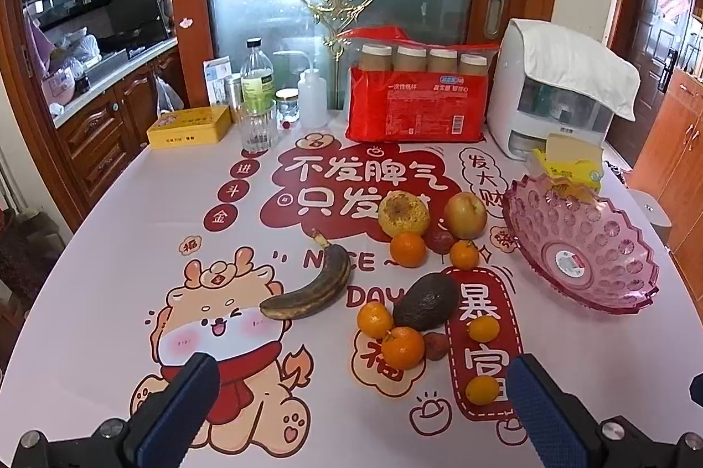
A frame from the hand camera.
Quick check: is the tangerine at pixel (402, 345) too wide for fingers that open to 2 cm?
Yep.
In the camera's frame, what displacement brings the dark avocado at pixel (430, 303) to where the banana at pixel (291, 305) is? Give left/right, up/down and forward/back. Roughly is fine.
Left: 15 cm, down: 0 cm and forward: 1 cm.
Moving the banana toward the tangerine: is that a move to the left or to the right in this view?
Right.
